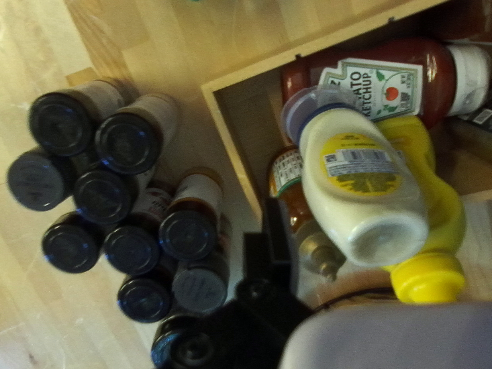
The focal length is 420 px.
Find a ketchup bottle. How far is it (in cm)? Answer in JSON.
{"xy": [414, 77], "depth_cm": 30.6}
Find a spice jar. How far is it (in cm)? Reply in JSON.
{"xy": [189, 226], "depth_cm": 31.2}
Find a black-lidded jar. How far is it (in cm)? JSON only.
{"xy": [71, 240], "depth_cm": 32.0}
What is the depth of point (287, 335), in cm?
9.0
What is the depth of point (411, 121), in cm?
31.3
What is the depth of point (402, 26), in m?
0.34
